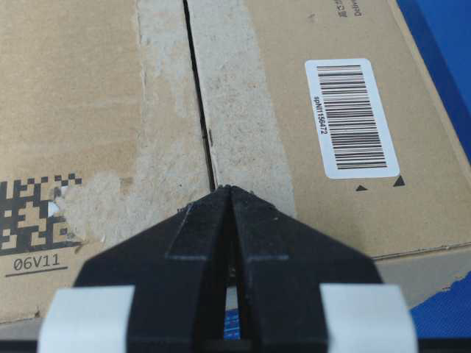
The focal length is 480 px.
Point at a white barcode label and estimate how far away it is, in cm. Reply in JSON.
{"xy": [352, 118], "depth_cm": 18.0}
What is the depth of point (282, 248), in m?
0.10
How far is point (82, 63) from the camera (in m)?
0.19
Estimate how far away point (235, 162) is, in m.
0.17
